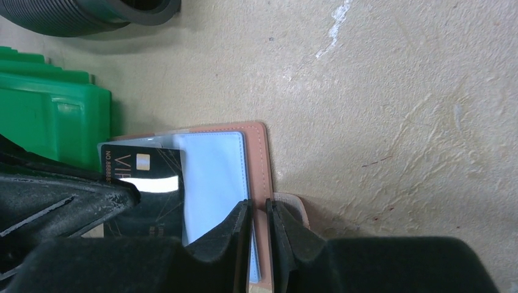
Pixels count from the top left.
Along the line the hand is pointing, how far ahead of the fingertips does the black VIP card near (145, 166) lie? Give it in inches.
1.3 in
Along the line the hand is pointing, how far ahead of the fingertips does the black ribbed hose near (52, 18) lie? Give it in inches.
4.2 in
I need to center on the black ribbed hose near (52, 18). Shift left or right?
left
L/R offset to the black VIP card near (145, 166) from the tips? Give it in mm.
78 mm left
